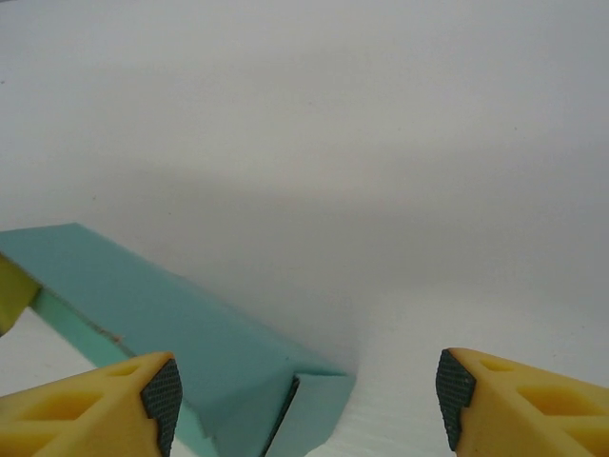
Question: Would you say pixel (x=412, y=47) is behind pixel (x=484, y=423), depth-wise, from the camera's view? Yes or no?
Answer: yes

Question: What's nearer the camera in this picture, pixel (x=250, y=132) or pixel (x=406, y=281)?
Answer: pixel (x=406, y=281)

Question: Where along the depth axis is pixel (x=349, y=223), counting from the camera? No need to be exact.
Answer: approximately 26 centimetres

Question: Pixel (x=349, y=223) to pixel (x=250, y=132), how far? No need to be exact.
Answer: approximately 12 centimetres

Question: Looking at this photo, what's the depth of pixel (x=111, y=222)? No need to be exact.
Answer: approximately 32 centimetres

